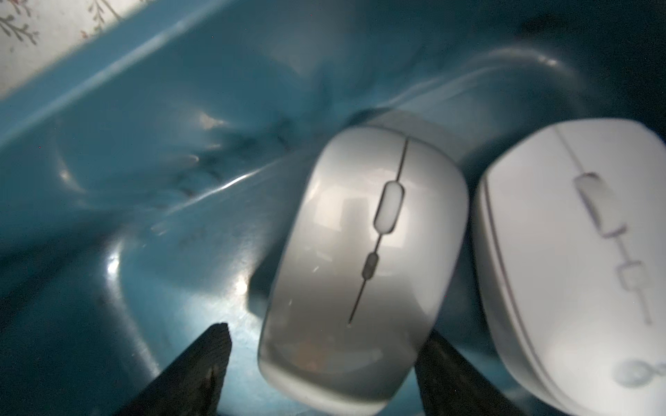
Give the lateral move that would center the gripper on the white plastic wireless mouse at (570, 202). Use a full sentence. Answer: The horizontal offset in the image from the tool tip to the white plastic wireless mouse at (570, 202) is 7.2 centimetres right.
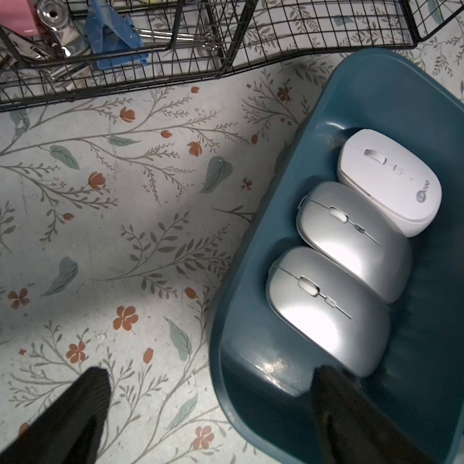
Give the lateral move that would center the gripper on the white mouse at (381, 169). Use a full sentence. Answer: The horizontal offset in the image from the tool tip to the white mouse at (381, 169) is 14.1 centimetres right.
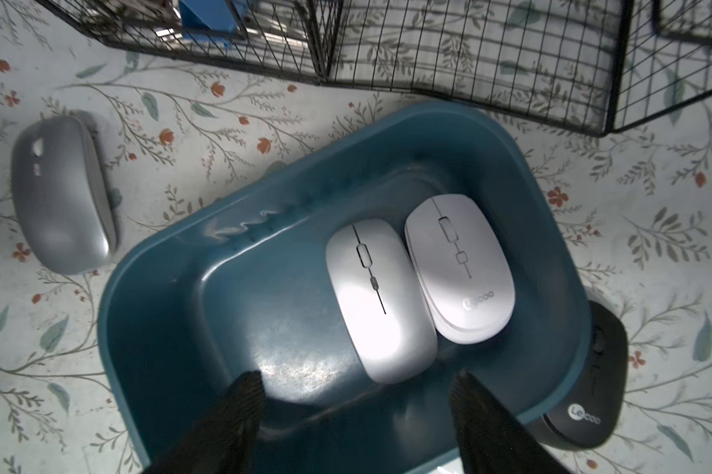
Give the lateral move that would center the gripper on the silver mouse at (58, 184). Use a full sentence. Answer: The horizontal offset in the image from the tool tip to the silver mouse at (58, 184) is 22.1 centimetres left.
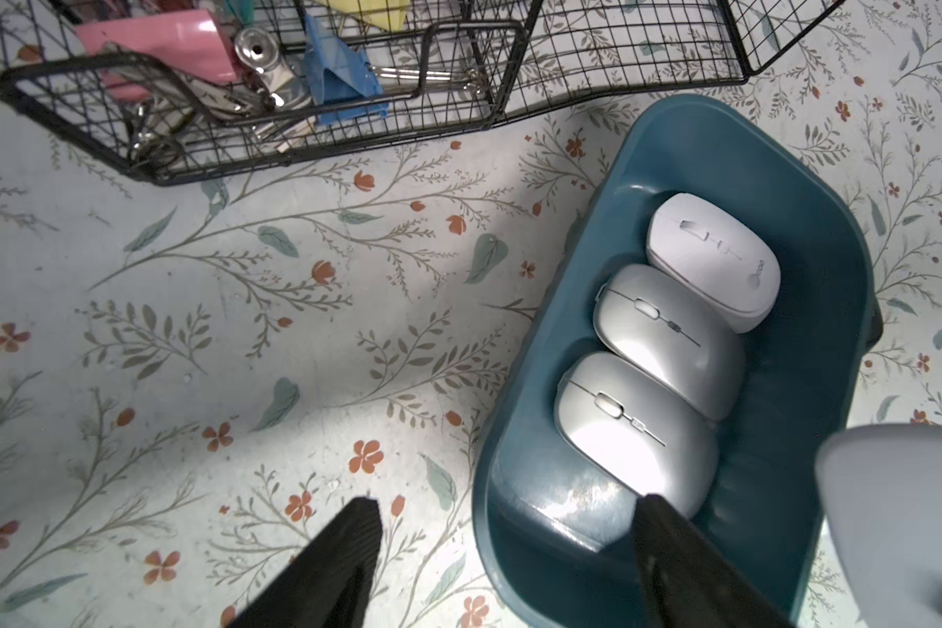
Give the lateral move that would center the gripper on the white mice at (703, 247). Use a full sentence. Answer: The horizontal offset in the image from the tool tip to the white mice at (703, 247) is 12.4 centimetres right.
